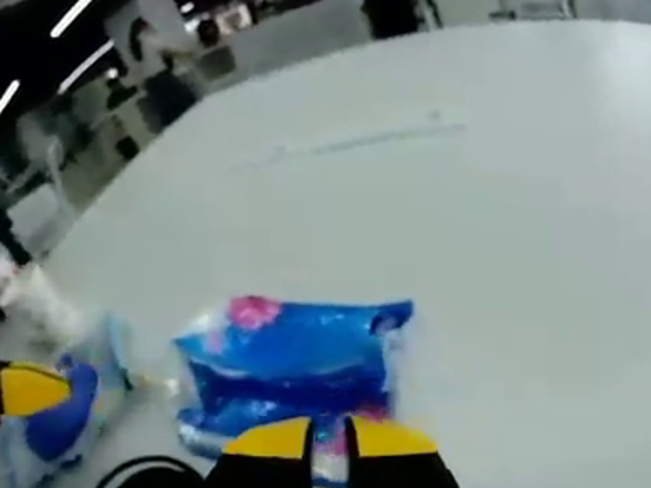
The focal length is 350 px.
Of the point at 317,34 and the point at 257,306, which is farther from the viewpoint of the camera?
the point at 317,34

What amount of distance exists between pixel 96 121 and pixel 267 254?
4.664m

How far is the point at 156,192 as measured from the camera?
522 mm

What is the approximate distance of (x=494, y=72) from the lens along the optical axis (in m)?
0.432

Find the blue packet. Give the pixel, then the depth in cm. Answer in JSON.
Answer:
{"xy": [289, 363], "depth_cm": 17.2}

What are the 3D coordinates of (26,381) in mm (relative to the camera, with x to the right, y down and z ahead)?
(-173, 77, 139)

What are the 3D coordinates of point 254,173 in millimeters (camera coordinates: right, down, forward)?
(-86, -86, 422)

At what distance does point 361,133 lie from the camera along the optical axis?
0.401 metres

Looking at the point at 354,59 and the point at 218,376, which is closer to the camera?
the point at 218,376

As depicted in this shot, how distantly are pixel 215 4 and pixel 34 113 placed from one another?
9.216 feet

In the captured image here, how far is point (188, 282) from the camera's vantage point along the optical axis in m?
0.301

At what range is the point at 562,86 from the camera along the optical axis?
346 millimetres

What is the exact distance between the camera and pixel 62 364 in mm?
259

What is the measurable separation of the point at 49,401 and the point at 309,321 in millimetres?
168

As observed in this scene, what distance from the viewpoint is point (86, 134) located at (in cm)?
365.1

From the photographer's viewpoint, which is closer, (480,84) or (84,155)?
(480,84)

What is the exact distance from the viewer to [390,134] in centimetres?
37.5

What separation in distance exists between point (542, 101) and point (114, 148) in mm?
4539
